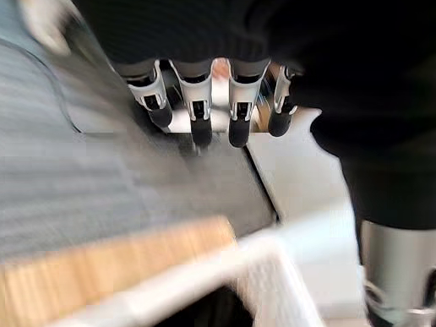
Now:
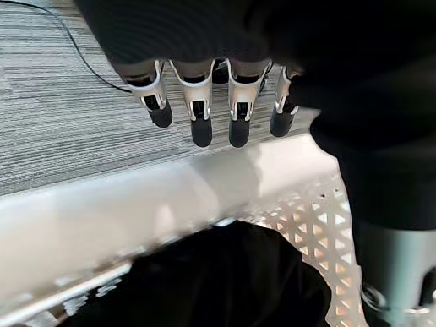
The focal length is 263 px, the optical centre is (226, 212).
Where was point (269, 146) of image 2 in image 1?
[251, 251]
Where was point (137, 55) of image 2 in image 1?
on the gripper
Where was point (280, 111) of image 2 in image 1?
on the gripper
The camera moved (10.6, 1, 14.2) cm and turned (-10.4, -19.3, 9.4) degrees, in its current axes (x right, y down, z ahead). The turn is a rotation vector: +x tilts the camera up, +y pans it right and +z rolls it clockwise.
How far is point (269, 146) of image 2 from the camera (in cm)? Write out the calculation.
Match in image 1: (251, 251)
Lens distortion: small
Without the rotation = (251, 251) rotated by (10.4, 19.3, -9.4) degrees = (349, 191)
Parallax in x = 349 - 269 = 80 px
Pixels from centre = 349 - 226 = 123 px
Depth = (focal length * move right - pixels from centre * move ahead) / parallax = (263 * 10.6 - 123 * 14.2) / 80 = (2787.8 - 1746.6) / 80 = 1041.2 / 80 = 13.0 cm
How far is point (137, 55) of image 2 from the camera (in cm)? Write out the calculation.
Match in image 1: it moves with the camera, so can't triangulate
Depth: about 6.6 cm
